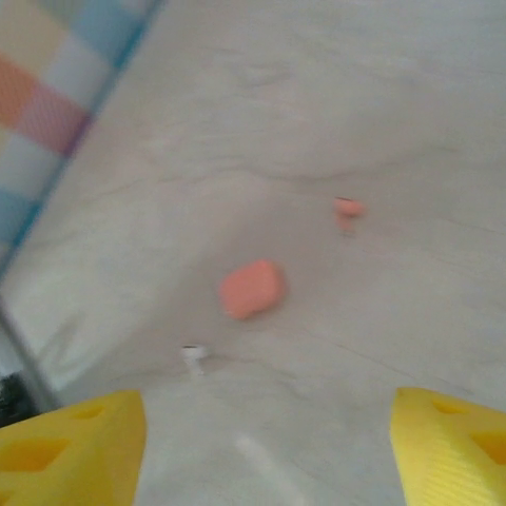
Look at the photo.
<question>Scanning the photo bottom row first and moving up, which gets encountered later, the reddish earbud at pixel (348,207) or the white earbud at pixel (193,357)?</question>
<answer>the reddish earbud</answer>
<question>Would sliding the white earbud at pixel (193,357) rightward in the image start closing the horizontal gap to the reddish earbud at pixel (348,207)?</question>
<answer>yes</answer>
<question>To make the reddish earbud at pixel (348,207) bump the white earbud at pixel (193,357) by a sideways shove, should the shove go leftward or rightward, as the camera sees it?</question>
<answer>leftward</answer>
